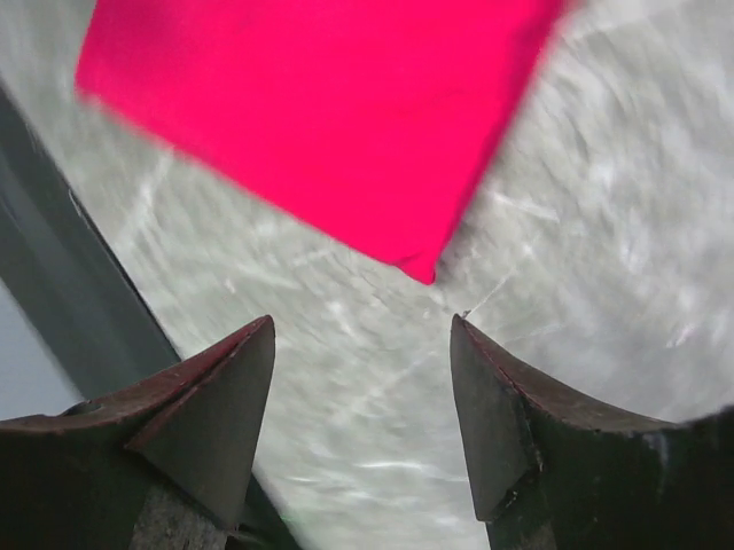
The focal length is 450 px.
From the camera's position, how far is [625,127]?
0.687ft

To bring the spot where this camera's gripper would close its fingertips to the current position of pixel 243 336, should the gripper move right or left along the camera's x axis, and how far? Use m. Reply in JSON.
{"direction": "left", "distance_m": 0.031}

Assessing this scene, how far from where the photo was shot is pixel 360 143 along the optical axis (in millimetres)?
240

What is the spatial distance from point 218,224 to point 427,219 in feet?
0.480

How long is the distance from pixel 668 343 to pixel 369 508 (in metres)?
0.208

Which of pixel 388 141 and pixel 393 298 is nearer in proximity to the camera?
pixel 388 141

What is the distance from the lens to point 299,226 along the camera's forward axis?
0.277 metres

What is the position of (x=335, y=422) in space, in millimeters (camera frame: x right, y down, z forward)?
(-27, 98, 295)

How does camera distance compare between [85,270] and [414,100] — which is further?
[85,270]

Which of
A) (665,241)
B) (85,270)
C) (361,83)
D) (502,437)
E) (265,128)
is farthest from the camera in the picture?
(85,270)

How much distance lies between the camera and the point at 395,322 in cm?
26.8

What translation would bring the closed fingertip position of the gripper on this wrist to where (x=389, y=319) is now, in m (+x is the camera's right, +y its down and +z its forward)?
(0.013, 0.009, 0.120)

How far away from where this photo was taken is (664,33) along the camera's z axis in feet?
0.649

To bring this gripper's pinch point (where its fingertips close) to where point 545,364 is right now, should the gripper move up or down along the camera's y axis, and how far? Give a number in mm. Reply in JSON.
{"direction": "down", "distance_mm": 31}

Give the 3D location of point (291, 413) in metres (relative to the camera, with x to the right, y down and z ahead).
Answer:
(-0.057, 0.095, 0.306)

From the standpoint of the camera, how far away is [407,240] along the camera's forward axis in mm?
239

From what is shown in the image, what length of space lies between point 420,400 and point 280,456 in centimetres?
11.7

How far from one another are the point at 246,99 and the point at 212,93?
24 millimetres

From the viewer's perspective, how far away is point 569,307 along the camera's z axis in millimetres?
233

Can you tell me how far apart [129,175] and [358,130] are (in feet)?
0.598

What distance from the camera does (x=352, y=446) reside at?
0.967 feet

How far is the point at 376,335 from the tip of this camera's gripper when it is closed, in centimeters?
12.6

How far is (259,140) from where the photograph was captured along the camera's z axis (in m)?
0.263

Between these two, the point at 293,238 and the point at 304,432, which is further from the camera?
the point at 304,432

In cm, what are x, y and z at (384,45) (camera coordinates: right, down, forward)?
(0.4, -11.5, 22.7)

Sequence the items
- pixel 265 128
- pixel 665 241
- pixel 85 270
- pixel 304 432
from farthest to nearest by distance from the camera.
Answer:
pixel 85 270, pixel 304 432, pixel 265 128, pixel 665 241

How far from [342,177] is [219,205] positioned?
97 millimetres
